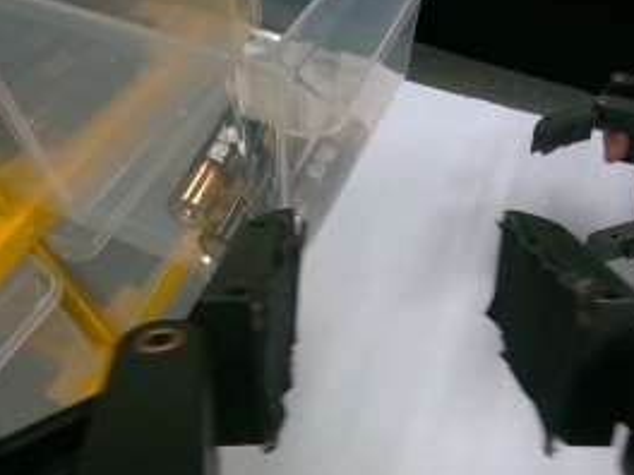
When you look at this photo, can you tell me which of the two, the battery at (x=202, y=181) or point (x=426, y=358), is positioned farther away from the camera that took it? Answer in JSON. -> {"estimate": "point (x=426, y=358)"}
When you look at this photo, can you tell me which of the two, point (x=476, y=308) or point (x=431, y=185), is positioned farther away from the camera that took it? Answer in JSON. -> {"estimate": "point (x=431, y=185)"}
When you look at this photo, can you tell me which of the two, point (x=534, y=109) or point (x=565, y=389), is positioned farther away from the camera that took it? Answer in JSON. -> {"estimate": "point (x=534, y=109)"}
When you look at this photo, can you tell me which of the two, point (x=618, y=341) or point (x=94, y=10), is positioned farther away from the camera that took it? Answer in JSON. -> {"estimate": "point (x=94, y=10)"}
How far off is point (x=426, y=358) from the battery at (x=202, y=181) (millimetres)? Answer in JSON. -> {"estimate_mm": 286}
